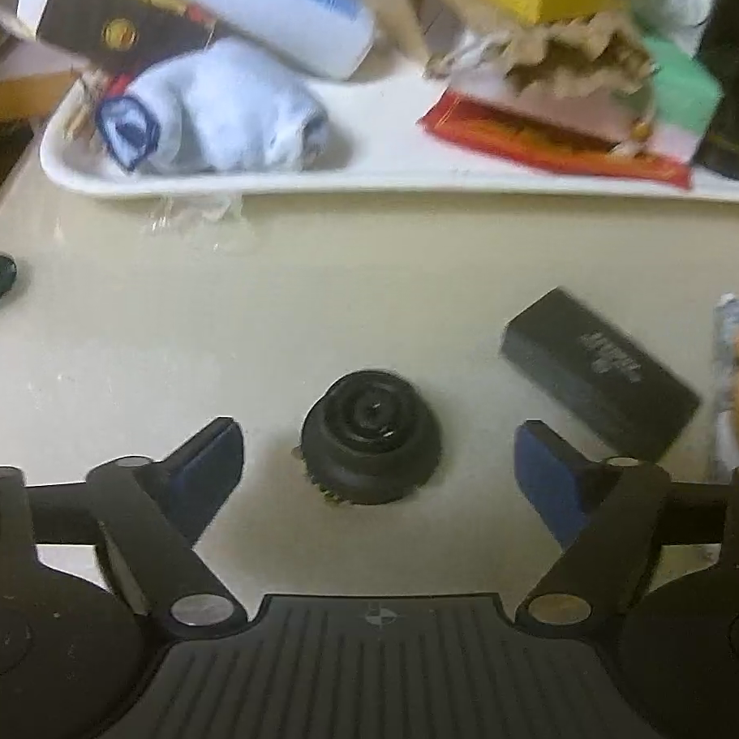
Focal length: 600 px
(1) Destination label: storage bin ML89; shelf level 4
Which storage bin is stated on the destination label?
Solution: ML89
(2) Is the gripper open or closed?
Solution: Open
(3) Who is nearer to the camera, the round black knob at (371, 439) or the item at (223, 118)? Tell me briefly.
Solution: The round black knob.
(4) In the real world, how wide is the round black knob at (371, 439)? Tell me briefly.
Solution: I'd put it at 3.9 centimetres.
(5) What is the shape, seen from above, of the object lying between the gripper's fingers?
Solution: Round
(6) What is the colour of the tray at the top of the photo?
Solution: White
